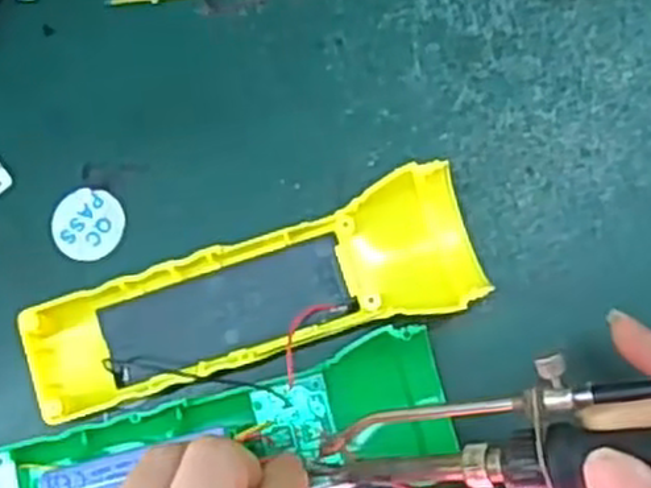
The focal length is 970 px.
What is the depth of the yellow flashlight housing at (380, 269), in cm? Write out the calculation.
Edges: (23, 353), (465, 229)
True size: about 16.6 cm
Size in pixels = sqrt((465 - 23)^2 + (353 - 229)^2) = 459 px
Depth = focal length * true size / size in pixels = 970 * 16.6 / 459 = 35.1 cm
